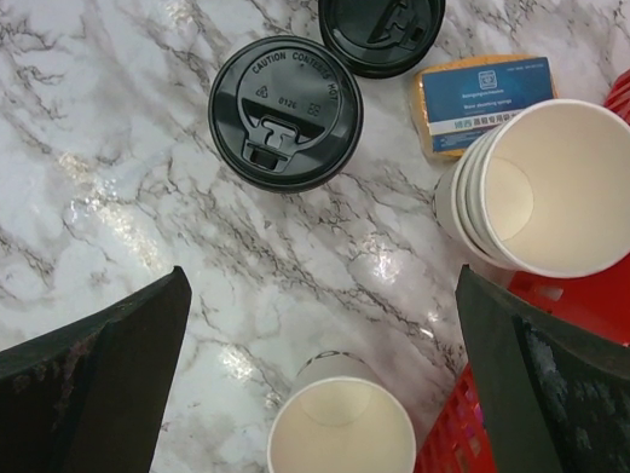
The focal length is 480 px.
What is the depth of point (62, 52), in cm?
37.5
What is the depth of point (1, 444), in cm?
6.8
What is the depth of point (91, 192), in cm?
37.7
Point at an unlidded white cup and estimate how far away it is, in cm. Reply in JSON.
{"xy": [341, 443], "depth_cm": 35.5}
